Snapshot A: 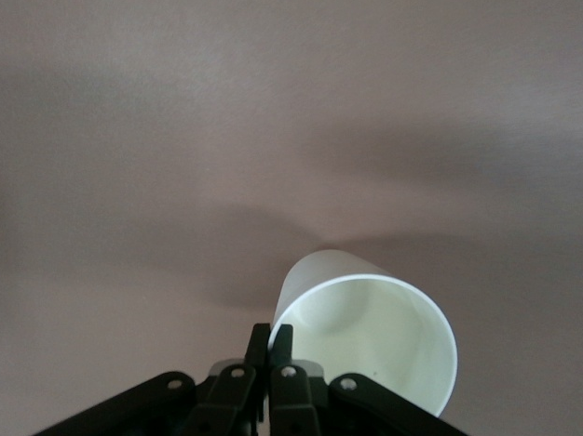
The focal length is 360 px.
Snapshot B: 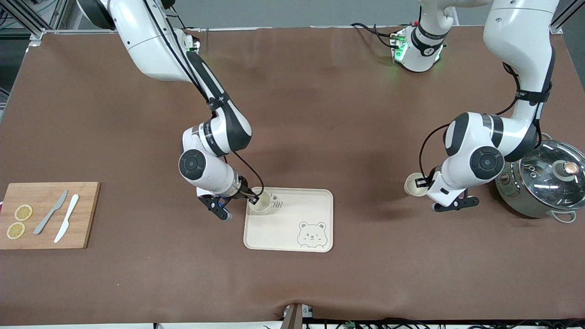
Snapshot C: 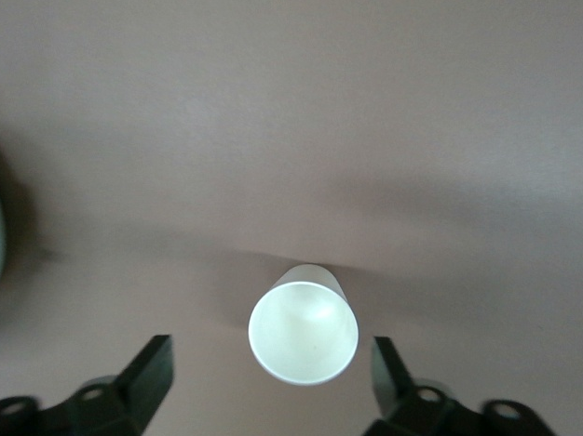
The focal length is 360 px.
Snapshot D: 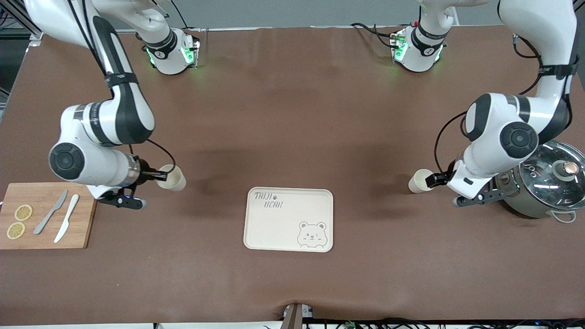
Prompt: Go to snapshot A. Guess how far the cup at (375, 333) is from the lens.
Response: The depth is 19.7 centimeters.

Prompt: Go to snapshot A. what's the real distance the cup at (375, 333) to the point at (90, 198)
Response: They're about 20.8 centimeters apart.

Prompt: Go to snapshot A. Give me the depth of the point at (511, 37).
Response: It's about 19.7 centimeters away.

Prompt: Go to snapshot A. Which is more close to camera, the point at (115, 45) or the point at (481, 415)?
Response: Going with the point at (115, 45).

